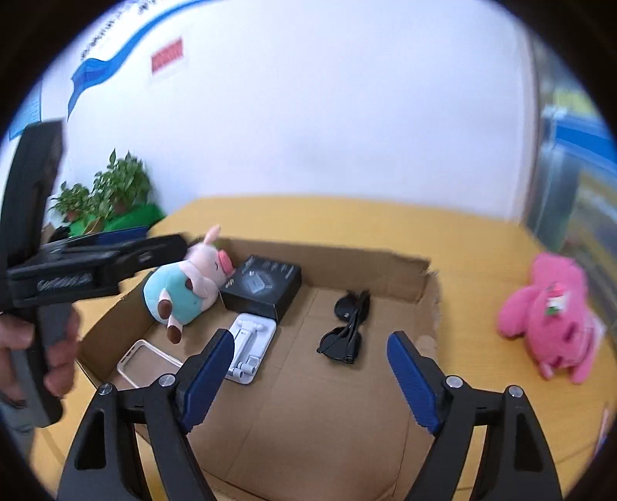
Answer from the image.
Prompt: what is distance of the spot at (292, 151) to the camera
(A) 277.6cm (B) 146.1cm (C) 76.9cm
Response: C

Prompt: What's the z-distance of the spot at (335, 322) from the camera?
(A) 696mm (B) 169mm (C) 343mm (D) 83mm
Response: C

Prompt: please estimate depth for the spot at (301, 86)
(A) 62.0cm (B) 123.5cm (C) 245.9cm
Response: A

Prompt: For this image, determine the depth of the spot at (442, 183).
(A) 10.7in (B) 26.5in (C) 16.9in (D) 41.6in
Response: B

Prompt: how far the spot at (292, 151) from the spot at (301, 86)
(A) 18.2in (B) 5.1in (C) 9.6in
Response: C

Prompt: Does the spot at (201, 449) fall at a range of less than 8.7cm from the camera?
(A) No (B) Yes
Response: A

